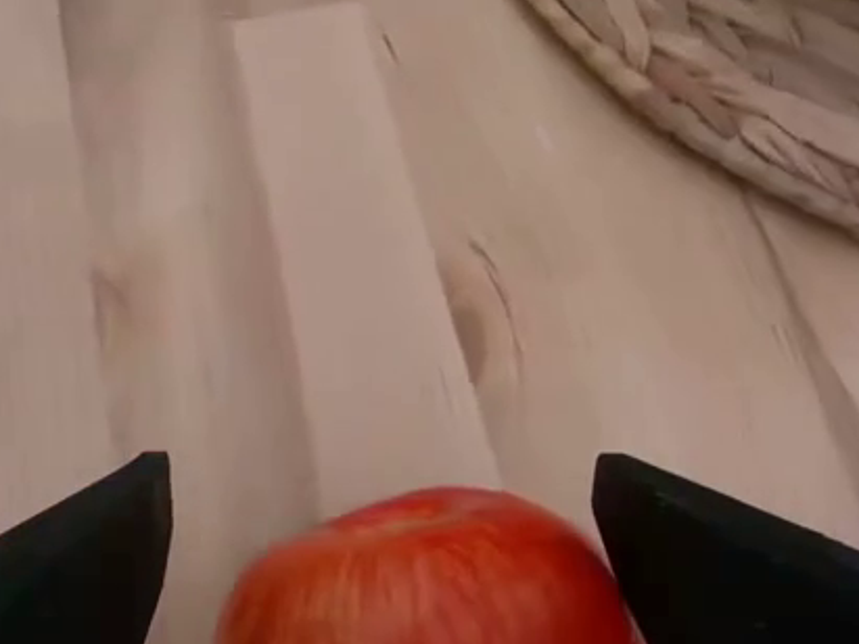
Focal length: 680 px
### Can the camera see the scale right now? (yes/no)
No

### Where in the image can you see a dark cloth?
Not in view

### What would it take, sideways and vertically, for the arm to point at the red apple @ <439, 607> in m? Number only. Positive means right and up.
[+0.004, -0.007]

